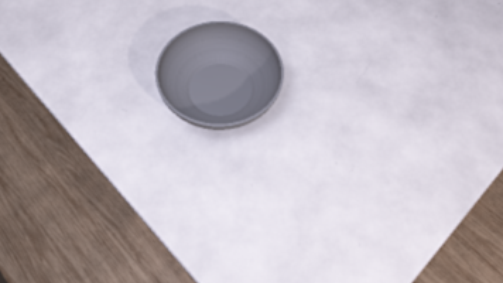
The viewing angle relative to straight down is 27°.
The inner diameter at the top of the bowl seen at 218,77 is 15.2 centimeters.
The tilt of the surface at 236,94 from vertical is 90°.
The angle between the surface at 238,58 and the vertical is 58°.
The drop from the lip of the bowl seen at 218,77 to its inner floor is 4.2 centimeters.
